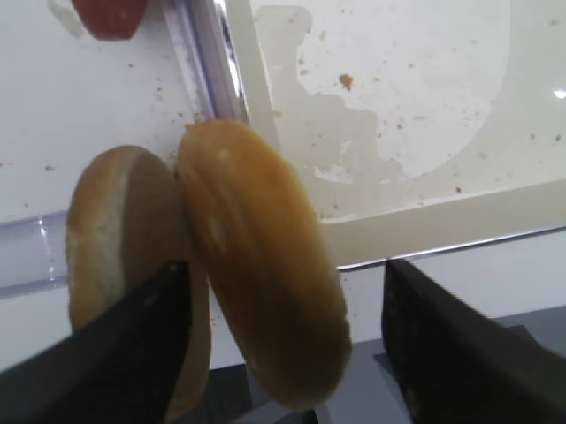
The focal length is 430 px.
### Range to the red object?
About 4.8 inches

